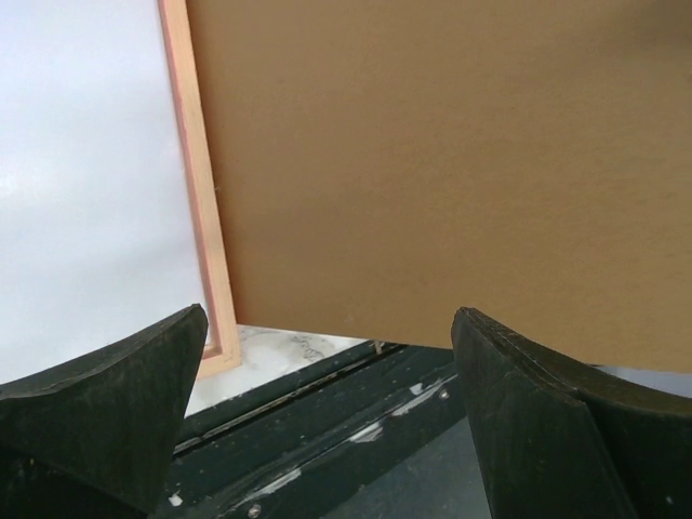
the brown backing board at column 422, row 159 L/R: right
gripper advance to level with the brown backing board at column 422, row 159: 0.094 m
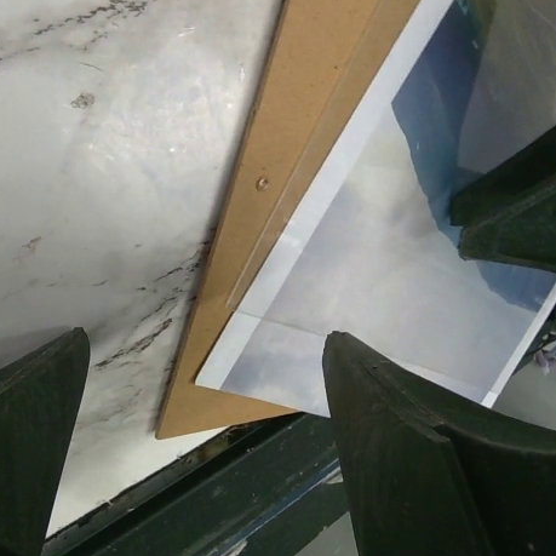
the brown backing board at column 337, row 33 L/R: right
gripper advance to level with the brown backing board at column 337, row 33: 0.083 m
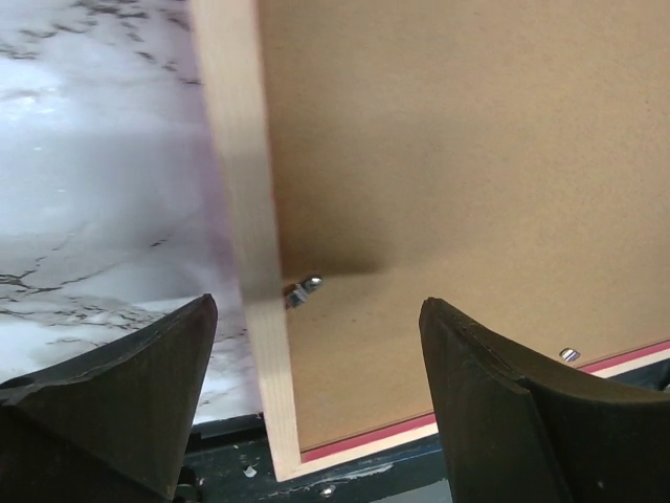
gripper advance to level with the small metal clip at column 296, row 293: 0.010 m
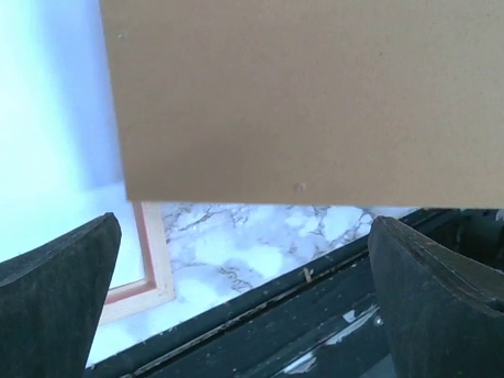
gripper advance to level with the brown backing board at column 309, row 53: 0.118 m
